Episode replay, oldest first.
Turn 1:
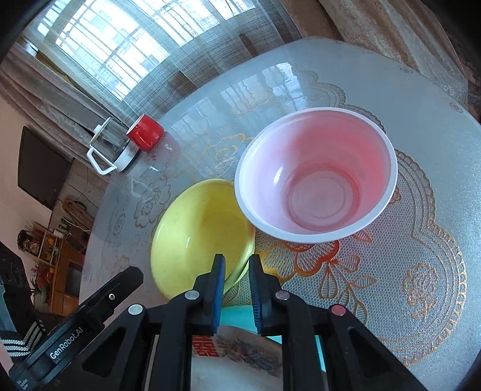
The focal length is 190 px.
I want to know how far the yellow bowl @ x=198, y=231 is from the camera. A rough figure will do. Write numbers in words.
Eighteen centimetres
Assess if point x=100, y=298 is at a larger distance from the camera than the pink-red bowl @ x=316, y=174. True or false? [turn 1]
False
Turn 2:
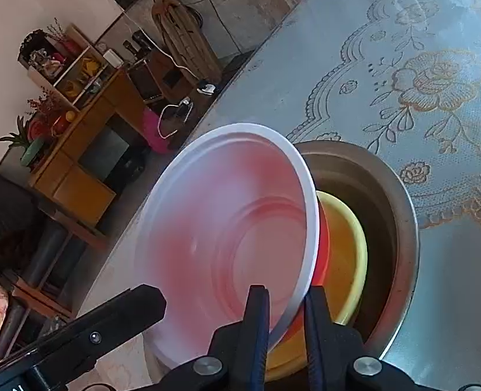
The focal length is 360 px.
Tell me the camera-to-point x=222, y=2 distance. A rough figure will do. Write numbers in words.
One hundred fifty-five centimetres
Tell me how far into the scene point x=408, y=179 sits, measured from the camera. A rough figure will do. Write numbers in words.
Twenty-two centimetres
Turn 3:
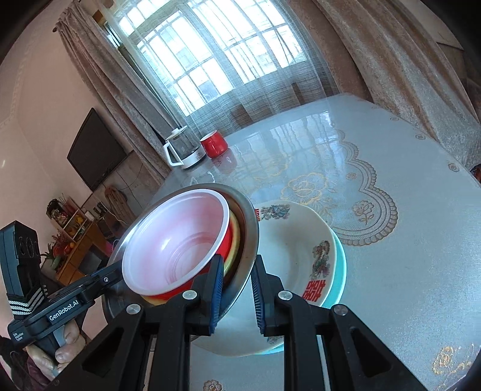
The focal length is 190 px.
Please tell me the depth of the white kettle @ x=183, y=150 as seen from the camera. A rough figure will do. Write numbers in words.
Seventy-six centimetres
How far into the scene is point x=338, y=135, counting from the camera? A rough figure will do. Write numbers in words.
Thirty-eight centimetres
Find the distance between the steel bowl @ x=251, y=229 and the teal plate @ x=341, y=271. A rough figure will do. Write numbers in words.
Twelve centimetres
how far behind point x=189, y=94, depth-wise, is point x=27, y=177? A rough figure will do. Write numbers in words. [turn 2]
Fifty-one centimetres
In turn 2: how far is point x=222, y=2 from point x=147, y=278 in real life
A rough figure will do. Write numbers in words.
One hundred sixty-seven centimetres
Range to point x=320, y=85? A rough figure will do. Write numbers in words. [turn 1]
Twenty-three centimetres
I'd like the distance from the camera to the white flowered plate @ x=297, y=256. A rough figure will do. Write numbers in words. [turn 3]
Twenty centimetres
